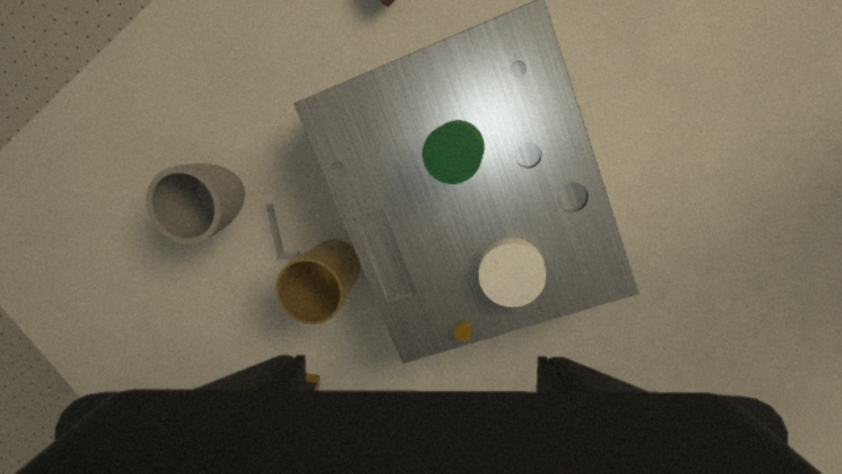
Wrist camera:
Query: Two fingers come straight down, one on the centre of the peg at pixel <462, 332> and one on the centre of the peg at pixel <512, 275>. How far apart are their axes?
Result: 5 centimetres
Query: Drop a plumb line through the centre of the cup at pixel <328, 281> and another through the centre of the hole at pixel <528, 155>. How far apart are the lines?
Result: 17 centimetres
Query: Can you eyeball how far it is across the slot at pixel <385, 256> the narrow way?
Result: 2 centimetres
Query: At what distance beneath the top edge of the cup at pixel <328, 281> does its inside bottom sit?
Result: 6 centimetres
